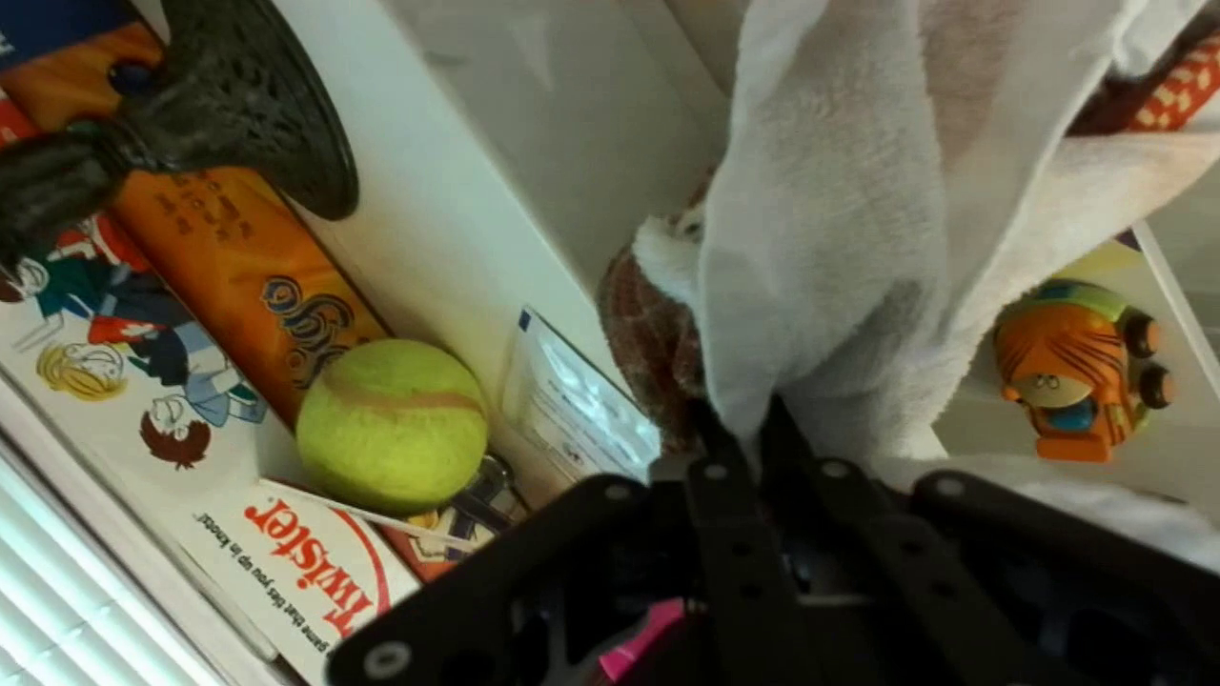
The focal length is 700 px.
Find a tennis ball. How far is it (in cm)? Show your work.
Position in the image: (392, 424)
Edges: (304, 394), (484, 454)
Size in the image = sqrt((484 - 304)^2 + (454 - 394)^2) = 190 px
Real size ≈ 6.2 cm
Distance from the camera = focal length * real size / size in the image = 700 * 6.2 / 190 = 22.8 cm
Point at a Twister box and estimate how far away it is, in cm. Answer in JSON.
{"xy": [285, 561], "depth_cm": 24.6}
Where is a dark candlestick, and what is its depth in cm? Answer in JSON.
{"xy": [249, 105], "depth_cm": 20.5}
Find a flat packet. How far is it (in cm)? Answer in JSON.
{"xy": [576, 404], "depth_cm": 20.3}
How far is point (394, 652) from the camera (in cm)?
8.5
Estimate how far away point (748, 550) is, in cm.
9.7
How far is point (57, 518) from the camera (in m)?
0.221
